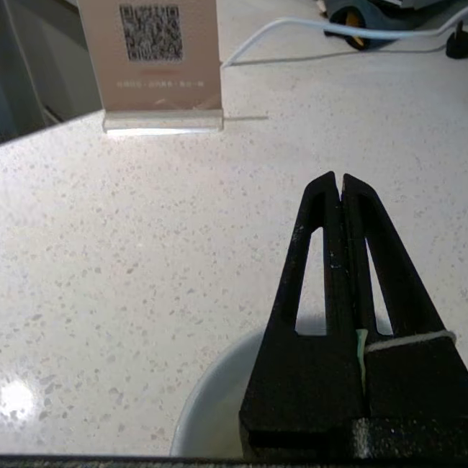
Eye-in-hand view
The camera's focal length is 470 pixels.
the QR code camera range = 35.5 cm
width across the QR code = 4.3 cm
